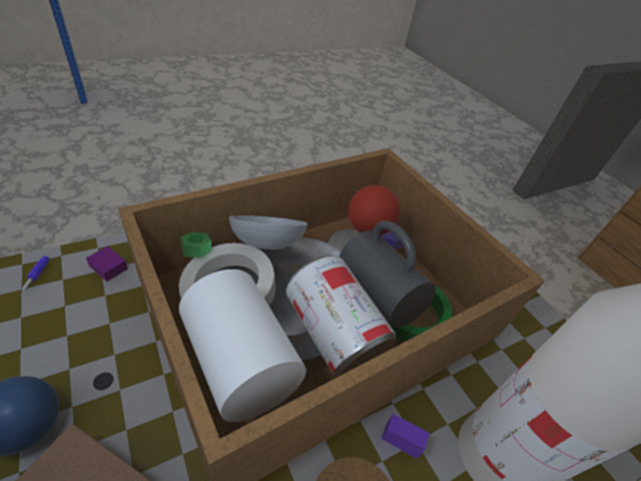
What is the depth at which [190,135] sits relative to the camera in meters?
2.305

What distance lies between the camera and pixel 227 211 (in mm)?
517

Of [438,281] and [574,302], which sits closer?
[438,281]

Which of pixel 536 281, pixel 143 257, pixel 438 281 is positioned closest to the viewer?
pixel 143 257

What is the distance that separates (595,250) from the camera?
6.162 ft

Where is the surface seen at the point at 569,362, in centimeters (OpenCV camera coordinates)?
(17.7, 8.6, 27.6)

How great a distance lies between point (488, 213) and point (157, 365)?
80.84 inches

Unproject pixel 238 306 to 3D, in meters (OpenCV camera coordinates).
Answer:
(-0.070, 0.056, 0.332)

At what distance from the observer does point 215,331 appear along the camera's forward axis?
318 mm

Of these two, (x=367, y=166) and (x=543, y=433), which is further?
(x=367, y=166)

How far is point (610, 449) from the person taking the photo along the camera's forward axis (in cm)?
28.1

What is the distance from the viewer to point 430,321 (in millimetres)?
534

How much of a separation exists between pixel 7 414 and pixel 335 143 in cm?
229.1

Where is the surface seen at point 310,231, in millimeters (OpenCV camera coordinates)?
(-15, -14, 630)

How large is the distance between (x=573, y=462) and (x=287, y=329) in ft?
0.965

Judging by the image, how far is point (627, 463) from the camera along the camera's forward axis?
43.4 centimetres

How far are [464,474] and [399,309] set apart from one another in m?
0.181

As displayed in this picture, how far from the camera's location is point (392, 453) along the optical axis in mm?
408

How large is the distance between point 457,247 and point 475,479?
0.276 m

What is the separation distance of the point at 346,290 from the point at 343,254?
0.093 metres

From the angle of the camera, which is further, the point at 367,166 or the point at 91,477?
the point at 367,166

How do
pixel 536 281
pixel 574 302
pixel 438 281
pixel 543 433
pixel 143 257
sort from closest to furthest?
pixel 543 433
pixel 143 257
pixel 536 281
pixel 438 281
pixel 574 302

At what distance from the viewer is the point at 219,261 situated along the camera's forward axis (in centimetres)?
48.9
